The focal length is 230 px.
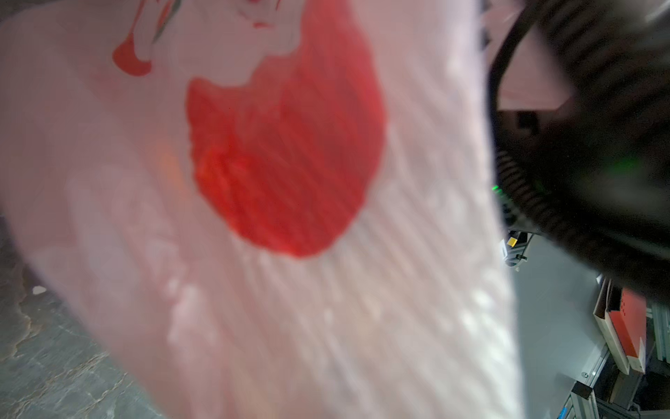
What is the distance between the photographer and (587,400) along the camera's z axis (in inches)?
20.15

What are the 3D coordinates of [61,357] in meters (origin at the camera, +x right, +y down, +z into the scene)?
(-0.197, 0.102, 0.170)

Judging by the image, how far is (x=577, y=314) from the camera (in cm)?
52.9

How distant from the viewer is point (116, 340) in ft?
0.542

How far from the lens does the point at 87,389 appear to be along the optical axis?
6.94 inches

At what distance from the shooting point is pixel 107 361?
181mm

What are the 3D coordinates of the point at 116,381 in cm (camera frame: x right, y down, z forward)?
(-16.9, 12.7, 18.4)

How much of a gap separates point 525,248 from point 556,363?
0.263 m

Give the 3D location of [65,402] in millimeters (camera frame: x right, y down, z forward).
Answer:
(-195, 132, 171)

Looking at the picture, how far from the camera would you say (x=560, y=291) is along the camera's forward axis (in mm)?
494

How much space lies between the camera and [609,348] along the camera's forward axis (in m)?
0.612

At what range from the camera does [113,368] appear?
18.3 centimetres

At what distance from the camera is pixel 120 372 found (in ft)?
0.606
